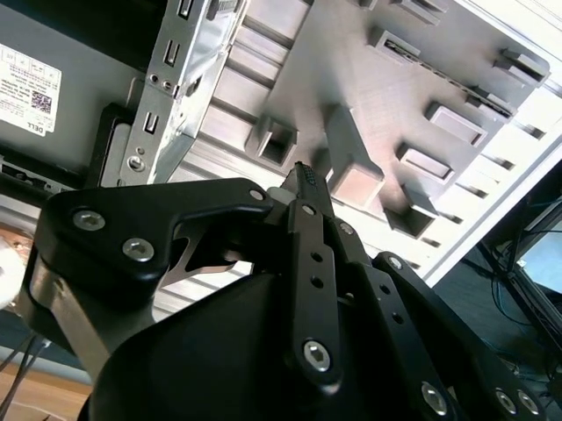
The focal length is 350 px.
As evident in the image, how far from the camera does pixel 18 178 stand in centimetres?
20.3

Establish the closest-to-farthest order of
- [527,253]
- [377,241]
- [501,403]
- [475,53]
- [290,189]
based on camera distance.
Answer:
[501,403]
[290,189]
[475,53]
[377,241]
[527,253]

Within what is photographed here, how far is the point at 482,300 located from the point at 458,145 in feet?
4.729

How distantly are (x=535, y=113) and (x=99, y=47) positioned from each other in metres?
0.379

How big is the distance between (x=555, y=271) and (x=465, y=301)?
352 mm

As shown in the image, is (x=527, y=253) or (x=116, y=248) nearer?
(x=116, y=248)

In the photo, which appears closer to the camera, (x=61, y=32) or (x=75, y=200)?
(x=75, y=200)

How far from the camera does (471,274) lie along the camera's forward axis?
1433 millimetres

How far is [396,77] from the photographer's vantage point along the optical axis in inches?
12.54

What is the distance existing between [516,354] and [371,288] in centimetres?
214.8

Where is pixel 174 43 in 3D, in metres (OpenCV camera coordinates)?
(-0.048, -0.075, 0.158)

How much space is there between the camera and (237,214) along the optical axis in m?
0.107

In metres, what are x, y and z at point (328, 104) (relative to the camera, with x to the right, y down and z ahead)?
(0.047, -0.099, 0.334)

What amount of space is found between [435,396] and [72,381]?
40.24 inches

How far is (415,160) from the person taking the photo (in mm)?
351

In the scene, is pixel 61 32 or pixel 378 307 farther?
pixel 61 32

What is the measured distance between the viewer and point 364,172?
0.218 m

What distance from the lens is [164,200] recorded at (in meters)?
0.095

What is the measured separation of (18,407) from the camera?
2.816 ft

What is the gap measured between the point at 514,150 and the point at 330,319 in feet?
1.231

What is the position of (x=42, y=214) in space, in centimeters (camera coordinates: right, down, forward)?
(-5.2, 0.1, 7.5)

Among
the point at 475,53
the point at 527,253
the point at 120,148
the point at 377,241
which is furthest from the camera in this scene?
the point at 527,253

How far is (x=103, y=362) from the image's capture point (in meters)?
0.067
